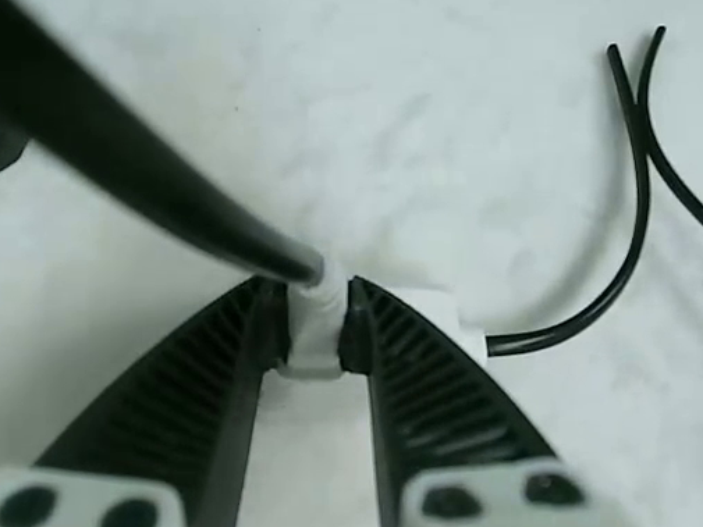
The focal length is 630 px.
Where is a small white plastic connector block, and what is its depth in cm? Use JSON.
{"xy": [319, 306], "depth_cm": 12.1}
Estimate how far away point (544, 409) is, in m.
0.161
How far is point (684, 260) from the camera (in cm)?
18.5
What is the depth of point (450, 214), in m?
0.183
